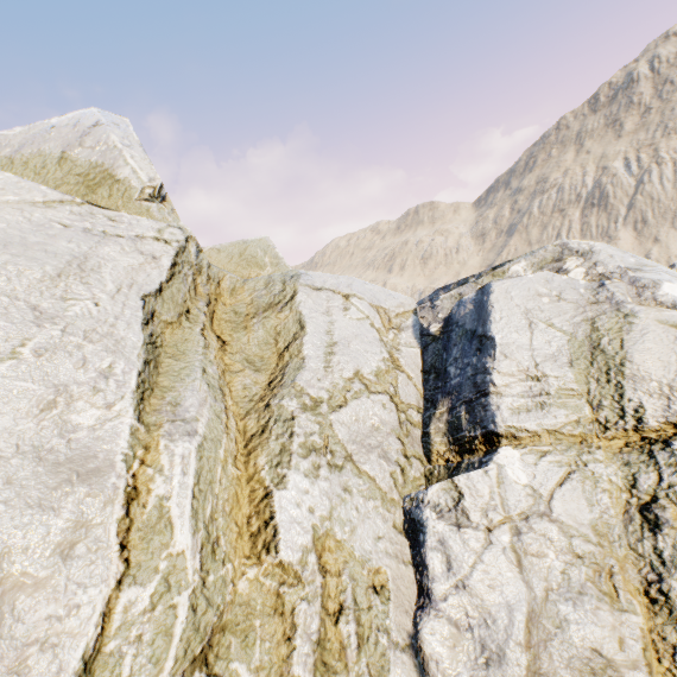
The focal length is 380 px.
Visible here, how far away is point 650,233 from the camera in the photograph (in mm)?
50457

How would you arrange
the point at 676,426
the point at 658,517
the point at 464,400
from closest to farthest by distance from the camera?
the point at 658,517, the point at 676,426, the point at 464,400

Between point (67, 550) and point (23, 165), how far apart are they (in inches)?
295

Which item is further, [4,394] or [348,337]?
[348,337]

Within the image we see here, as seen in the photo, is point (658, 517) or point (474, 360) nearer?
point (658, 517)

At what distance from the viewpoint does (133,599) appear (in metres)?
3.12

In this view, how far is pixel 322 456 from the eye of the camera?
5.28 meters

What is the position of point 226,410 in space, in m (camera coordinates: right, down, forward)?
(-1.61, 1.04, 5.38)

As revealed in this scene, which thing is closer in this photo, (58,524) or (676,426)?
(58,524)

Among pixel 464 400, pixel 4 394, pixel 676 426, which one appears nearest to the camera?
pixel 4 394

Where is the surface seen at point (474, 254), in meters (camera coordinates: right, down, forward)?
(27.63, -16.87, 78.50)

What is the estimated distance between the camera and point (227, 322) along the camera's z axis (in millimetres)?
7269

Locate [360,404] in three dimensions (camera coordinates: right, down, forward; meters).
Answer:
(0.37, 1.12, 6.36)

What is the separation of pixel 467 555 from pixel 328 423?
2.47m

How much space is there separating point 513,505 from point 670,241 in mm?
59026

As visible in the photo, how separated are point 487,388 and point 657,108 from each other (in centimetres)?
8650

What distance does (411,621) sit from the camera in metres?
4.36

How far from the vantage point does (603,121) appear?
244 feet

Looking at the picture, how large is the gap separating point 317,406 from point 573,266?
218 inches

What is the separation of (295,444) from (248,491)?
0.83 m

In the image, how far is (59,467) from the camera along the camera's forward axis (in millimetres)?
3370

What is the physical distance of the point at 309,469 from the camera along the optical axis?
5025 mm

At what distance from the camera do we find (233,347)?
22.6ft
